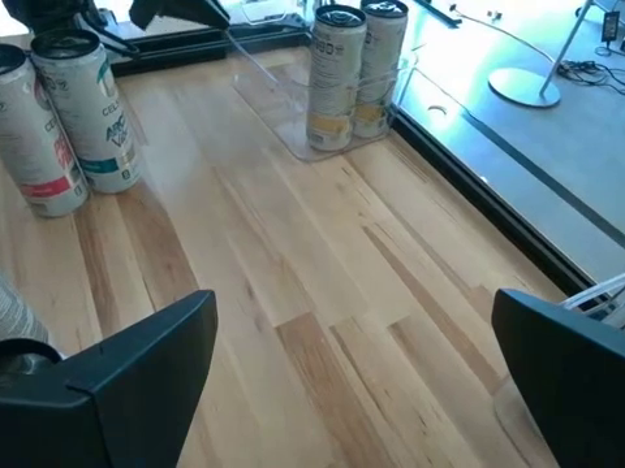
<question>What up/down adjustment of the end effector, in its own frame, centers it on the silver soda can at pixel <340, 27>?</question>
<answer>10.1 centimeters up</answer>
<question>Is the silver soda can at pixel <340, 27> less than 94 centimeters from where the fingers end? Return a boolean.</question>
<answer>True</answer>
